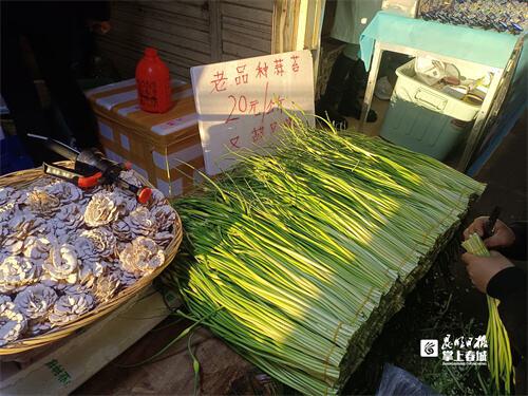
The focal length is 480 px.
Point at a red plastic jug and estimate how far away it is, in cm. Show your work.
Position in the image: (153, 82)
Endpoints: (148, 48), (157, 112)
Size in pixels = sqrt((157 - 148)**2 + (112 - 48)**2) = 65 px
Actual size ~ 19.6 cm
Distance from the camera = focal length * actual size / size in pixels = 480 * 19.6 / 65 = 144.7 cm
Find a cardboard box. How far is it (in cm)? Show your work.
Position in the image: (151, 135)
Endpoints: (94, 89), (199, 174)
Size in pixels = sqrt((199 - 94)**2 + (174 - 89)**2) = 135 px
Actual size ~ 40.7 cm
Distance from the camera = focal length * actual size / size in pixels = 480 * 40.7 / 135 = 144.7 cm
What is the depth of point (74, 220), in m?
0.889
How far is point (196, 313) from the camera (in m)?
0.947
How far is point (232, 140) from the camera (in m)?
1.231
